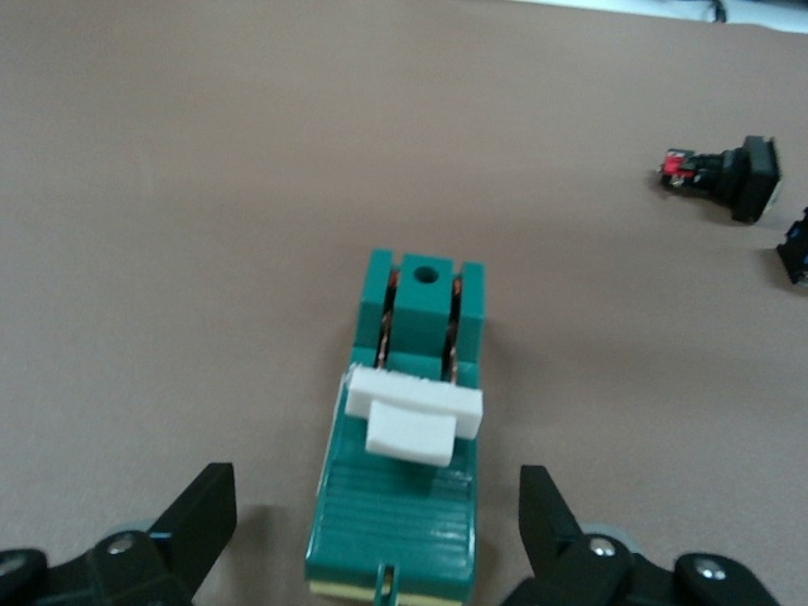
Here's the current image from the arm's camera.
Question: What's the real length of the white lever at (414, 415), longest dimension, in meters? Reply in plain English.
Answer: The object referred to as the white lever at (414, 415) is roughly 0.037 metres long.

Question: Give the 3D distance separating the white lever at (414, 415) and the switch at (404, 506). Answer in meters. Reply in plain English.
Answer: A string stretched from the white lever at (414, 415) to the switch at (404, 506) would measure 0.024 metres.

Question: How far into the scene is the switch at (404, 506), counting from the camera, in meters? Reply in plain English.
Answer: The range from the camera to the switch at (404, 506) is 0.129 metres.

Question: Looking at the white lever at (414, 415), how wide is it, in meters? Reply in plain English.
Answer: In reality, the white lever at (414, 415) is 0.023 metres wide.

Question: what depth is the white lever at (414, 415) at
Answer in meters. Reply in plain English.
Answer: The estimated depth of the white lever at (414, 415) from the camera is 0.132 metres.

